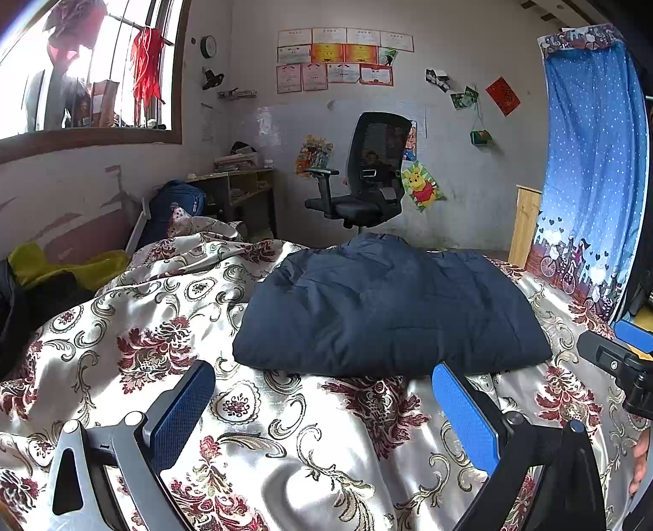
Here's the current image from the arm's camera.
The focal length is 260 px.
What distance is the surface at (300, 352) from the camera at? It's about 30.1 cm away.
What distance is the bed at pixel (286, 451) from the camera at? It's about 21.7 cm away.
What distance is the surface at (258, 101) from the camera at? It's about 183.1 cm away.
